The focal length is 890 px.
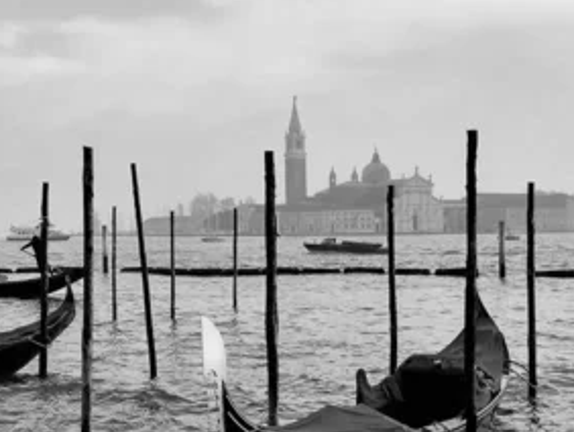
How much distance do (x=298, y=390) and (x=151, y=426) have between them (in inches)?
130

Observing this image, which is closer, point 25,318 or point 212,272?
point 25,318

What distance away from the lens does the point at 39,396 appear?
1281 cm

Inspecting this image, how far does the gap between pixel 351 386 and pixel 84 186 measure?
5.92 meters

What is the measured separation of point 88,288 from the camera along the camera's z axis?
9763 millimetres

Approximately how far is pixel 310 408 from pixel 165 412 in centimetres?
201

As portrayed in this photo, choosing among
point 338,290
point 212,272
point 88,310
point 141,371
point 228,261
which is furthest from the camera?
point 228,261

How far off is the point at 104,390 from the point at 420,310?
15840 mm

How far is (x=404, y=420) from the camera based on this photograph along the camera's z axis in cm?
951

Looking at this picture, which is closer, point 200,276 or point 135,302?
point 135,302

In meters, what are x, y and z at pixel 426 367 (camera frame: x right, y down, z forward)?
(1.51, 1.65, 9.67)

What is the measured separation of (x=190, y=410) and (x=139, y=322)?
38.6 feet

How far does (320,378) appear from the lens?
14.8 m

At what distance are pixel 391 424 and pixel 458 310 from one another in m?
20.0

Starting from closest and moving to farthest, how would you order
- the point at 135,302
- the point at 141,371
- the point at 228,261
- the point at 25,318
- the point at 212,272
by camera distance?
the point at 141,371, the point at 25,318, the point at 135,302, the point at 212,272, the point at 228,261

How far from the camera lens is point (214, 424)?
10.9 meters

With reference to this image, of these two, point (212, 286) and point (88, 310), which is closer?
point (88, 310)

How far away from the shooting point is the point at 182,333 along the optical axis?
68.5 feet

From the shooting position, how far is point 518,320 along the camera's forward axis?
24.8 m

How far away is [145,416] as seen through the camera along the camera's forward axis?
454 inches

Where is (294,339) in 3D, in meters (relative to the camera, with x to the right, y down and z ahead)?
(0.16, 2.82, 20.21)

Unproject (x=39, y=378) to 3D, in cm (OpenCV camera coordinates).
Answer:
(-399, 262, 1416)

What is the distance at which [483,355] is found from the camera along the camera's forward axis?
11.6 meters
